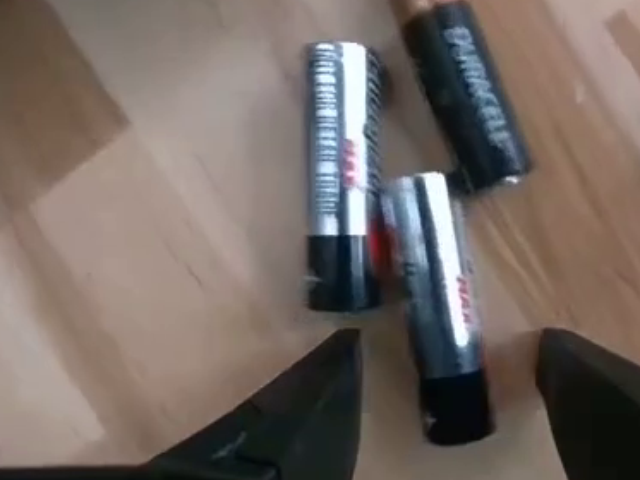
Range to the batteries at x=433, y=297 (millimeters)? A rough figure will do. -> 98 mm
Between pixel x=551, y=414 and pixel x=481, y=134, what's the distance (millimeters)? A rough figure will do. -> 51 mm
